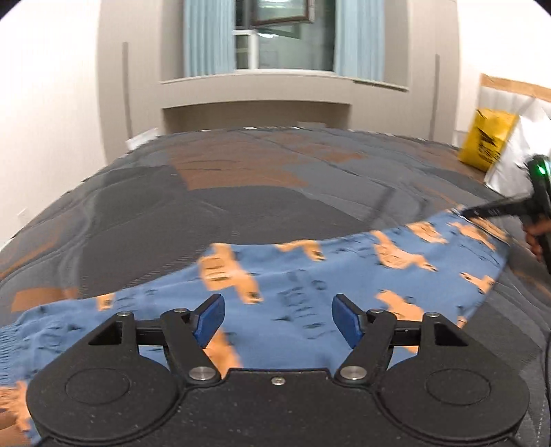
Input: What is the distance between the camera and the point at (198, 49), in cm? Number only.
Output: 163.9
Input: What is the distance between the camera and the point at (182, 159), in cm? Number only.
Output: 69.4
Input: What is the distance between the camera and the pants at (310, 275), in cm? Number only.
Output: 24.7
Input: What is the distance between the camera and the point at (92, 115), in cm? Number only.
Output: 135.2
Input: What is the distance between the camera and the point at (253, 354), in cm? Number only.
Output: 16.7
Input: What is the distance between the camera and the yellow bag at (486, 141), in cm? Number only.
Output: 65.0
